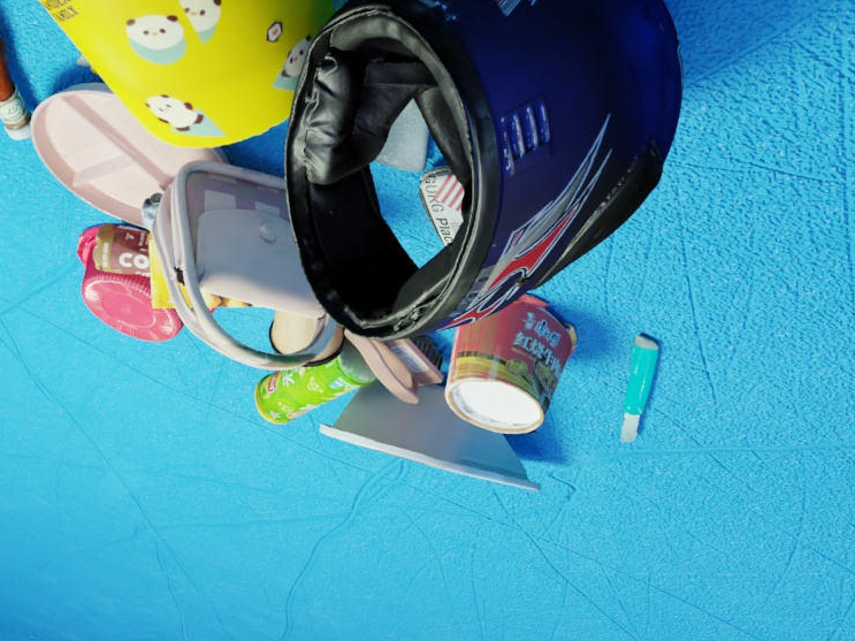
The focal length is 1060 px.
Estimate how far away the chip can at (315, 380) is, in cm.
135.3
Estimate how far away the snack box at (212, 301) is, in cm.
118.5
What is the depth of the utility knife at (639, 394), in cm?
119.7
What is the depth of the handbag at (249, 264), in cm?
103.4
